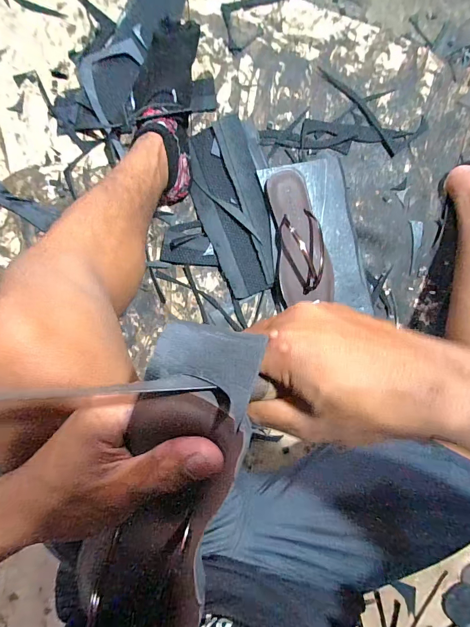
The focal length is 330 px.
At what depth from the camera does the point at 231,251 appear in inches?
21.39

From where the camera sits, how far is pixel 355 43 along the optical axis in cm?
55.9

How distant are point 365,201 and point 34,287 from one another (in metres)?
0.523

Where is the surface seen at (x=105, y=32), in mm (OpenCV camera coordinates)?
(-207, -450, 531)

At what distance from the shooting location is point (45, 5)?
526 mm

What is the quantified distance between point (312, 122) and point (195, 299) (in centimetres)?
35.7

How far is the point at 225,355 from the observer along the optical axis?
6.90 inches

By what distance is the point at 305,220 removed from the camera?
529 millimetres

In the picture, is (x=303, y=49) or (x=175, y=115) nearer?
(x=175, y=115)

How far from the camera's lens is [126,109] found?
525mm

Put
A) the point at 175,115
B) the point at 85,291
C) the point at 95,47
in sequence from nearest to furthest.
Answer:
the point at 85,291 → the point at 175,115 → the point at 95,47

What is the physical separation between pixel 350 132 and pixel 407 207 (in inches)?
6.27

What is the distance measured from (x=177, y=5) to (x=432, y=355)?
0.669 m

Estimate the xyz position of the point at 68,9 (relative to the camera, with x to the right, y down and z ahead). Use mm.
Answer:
(-266, -486, 529)

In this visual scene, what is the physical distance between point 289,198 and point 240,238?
99 mm

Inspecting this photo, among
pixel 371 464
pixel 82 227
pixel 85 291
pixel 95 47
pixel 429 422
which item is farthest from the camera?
pixel 95 47

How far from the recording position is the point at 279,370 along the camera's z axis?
17.3 cm

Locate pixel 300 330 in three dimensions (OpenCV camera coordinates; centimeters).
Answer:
(3.4, 0.9, 17.2)

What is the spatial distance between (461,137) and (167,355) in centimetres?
65.7

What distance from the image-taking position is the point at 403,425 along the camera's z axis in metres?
0.161

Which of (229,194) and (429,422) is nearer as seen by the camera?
(429,422)

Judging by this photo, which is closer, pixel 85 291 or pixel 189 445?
pixel 189 445

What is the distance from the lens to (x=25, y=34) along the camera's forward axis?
52.4 centimetres
